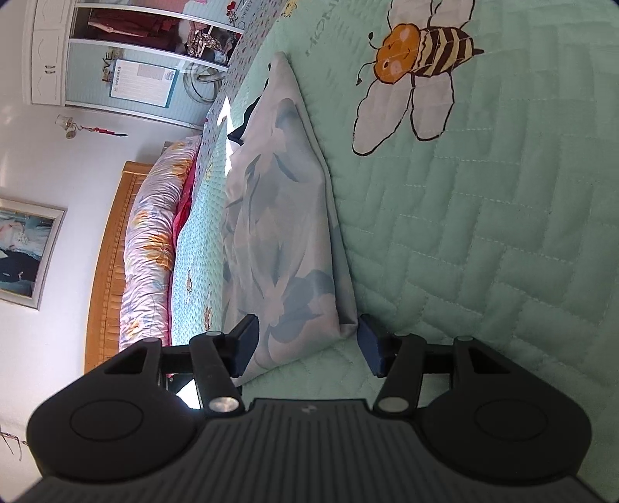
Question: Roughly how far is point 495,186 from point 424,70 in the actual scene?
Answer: 0.079 m

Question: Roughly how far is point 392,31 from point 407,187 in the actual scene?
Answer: 0.119 m

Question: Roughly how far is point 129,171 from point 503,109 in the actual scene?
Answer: 2.165 m

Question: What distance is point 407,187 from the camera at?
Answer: 0.126 m

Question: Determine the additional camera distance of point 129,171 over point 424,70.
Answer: 1.561 m

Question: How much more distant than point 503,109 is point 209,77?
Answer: 1.854 m

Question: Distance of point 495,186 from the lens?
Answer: 0.086 m

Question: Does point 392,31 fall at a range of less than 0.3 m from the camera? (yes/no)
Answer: yes

